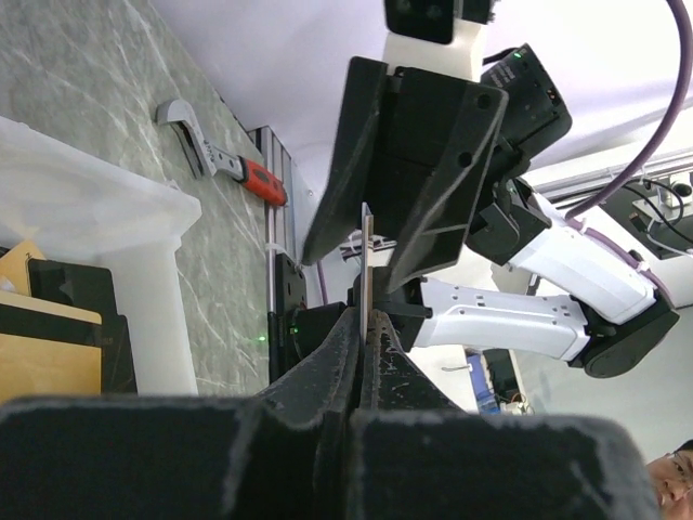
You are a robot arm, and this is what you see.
Question: I'd like to know which is nearer the camera: point (121, 127) or point (670, 229). Tell me briefly.
Answer: Point (121, 127) is closer to the camera.

Question: I'd like to know which is nearer the camera: point (687, 300) or point (153, 269). Tell me briefly.
Answer: Point (153, 269) is closer to the camera.

Question: I'd like to know which is nearer the camera: point (135, 68) or point (135, 280). Tell me briefly.
Answer: Point (135, 280) is closer to the camera.

Question: What's the distance to point (508, 89) from the camera position in centimetres? No need to be exact. Tell me briefly.
Answer: About 31 centimeters from the camera.

Question: Distance of point (121, 127) relative to point (508, 89) in centimetres? No need to be exact. Tell me briefly.
Answer: Somewhere around 27 centimeters.

